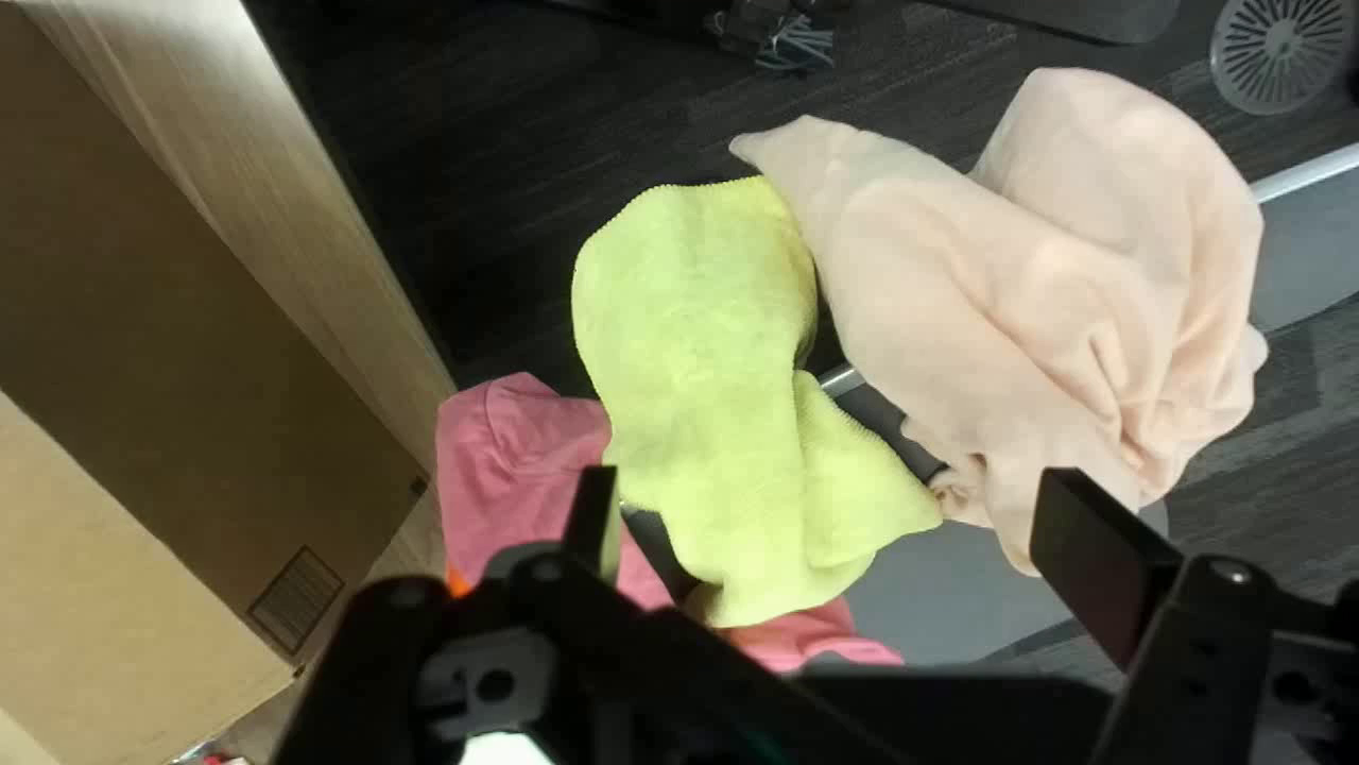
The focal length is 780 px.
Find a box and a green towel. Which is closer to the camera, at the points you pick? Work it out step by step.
Box: at (214, 485), depth ≈ 46.6 cm
Green towel: at (780, 490), depth ≈ 28.7 cm
Comparison: 28.7 < 46.6
Answer: green towel
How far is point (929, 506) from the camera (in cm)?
32.2
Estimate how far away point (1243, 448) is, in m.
1.53
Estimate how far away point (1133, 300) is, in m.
0.26
